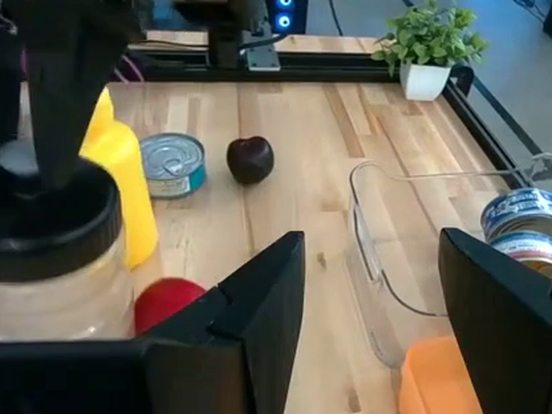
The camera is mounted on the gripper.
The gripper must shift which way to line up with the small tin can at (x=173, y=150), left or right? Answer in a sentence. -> Compared with the jaws, the small tin can at (x=173, y=150) is off to the left.
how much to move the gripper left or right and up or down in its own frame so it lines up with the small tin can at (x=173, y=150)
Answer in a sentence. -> To line the gripper up with the small tin can at (x=173, y=150) in its own frame, it should move 206 mm left and 88 mm down.
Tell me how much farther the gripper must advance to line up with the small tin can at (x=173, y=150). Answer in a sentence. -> Along the tool axis, the small tin can at (x=173, y=150) sits beyond the tool tip by 384 mm.
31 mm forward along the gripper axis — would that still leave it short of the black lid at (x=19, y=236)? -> Yes.
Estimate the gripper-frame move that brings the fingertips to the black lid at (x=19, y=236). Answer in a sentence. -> Using the gripper's own axes, the move from the fingertips to the black lid at (x=19, y=236) is 134 mm left, 22 mm down and 50 mm forward.
